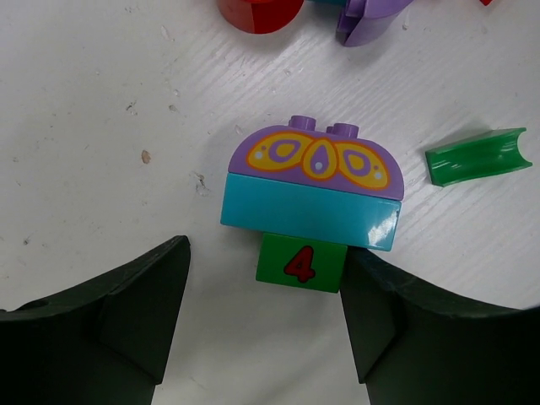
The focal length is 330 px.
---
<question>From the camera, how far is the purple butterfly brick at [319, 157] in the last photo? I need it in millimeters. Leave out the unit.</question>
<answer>113</answer>
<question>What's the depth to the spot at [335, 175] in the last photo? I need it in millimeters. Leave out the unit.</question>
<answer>113</answer>
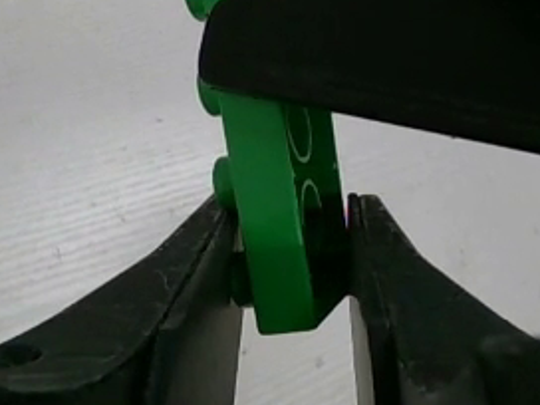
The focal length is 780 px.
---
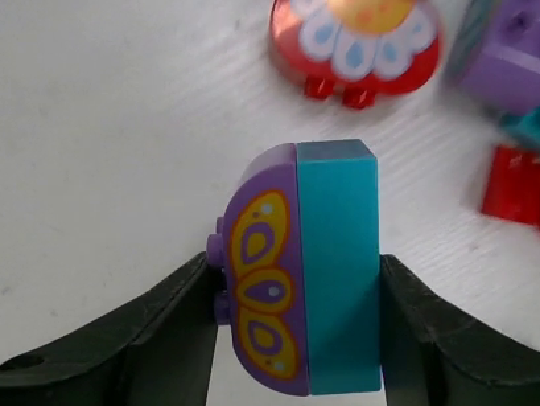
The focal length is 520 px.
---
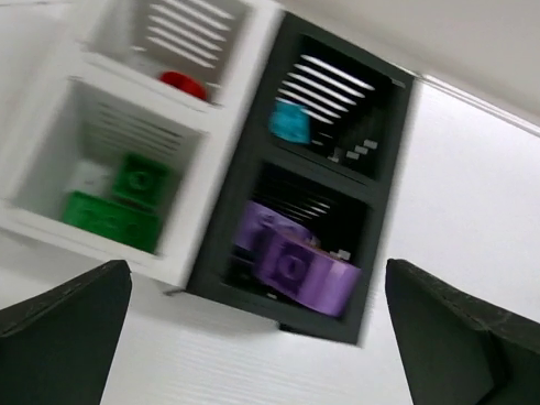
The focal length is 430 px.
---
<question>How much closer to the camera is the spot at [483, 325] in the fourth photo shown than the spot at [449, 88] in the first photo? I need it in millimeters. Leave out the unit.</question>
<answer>58</answer>
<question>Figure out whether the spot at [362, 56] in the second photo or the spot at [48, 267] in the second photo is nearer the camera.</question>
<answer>spot at [362, 56] in the second photo</answer>
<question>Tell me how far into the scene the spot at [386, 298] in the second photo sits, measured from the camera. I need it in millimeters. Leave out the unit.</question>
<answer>93</answer>
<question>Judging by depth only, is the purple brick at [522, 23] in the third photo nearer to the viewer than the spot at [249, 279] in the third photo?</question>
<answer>no</answer>
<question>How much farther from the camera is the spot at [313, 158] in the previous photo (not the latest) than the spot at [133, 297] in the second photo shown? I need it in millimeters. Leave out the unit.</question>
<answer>28</answer>
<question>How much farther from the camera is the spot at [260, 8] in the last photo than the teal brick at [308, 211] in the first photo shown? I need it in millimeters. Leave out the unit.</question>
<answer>158</answer>
